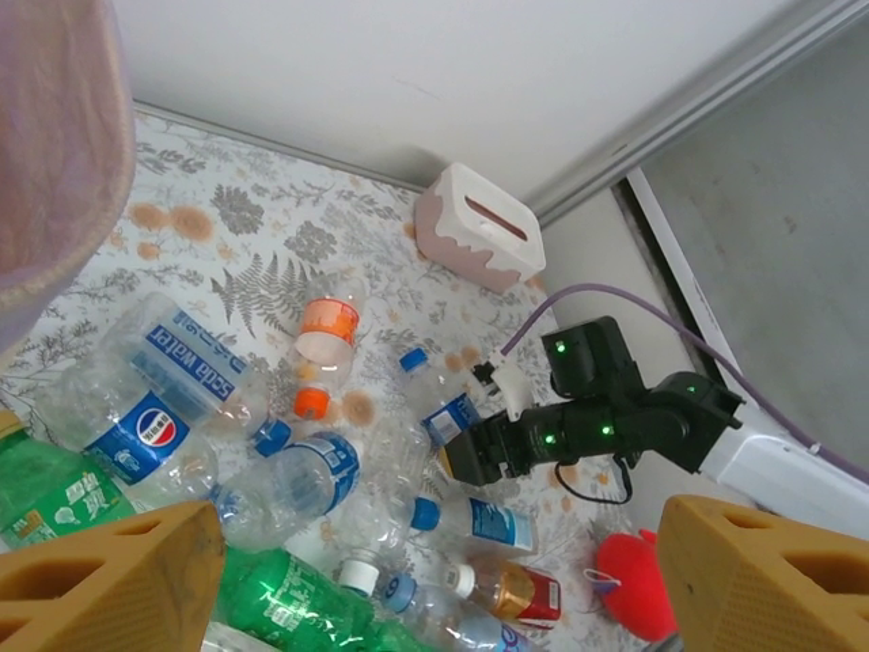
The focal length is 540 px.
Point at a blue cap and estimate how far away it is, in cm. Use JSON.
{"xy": [399, 591], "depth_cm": 47.3}
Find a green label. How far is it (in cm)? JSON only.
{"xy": [71, 508], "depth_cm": 31.7}
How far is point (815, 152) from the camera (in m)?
0.77
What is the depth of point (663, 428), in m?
0.43
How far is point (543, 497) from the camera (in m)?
0.71
